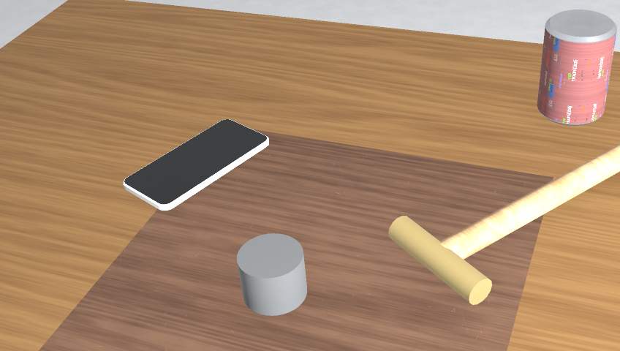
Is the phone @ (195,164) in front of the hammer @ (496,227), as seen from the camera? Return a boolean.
False

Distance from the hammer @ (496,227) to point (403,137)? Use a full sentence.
The 3D distance between point (403,137) and the hammer @ (496,227) comes to 20.5 centimeters.

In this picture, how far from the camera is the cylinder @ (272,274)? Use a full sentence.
In camera coordinates, the cylinder @ (272,274) has a depth of 70.3 centimeters.

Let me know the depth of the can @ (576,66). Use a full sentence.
The camera sees the can @ (576,66) at a depth of 88.1 centimeters.

